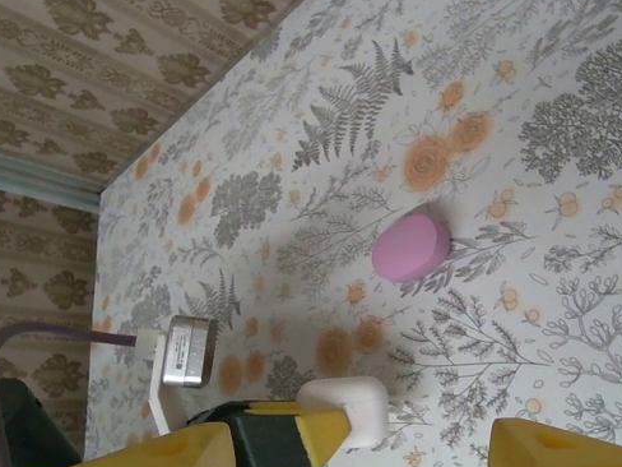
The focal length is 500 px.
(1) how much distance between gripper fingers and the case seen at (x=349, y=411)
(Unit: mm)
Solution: 231
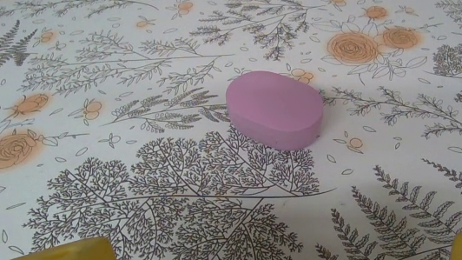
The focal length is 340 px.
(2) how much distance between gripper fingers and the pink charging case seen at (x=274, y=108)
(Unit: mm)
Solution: 110
